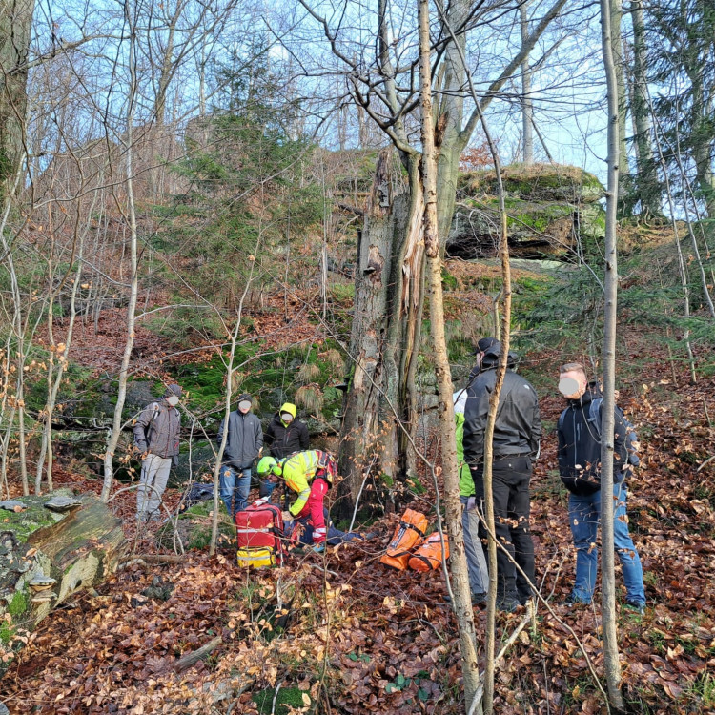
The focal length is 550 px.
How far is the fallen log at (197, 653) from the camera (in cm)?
433.0
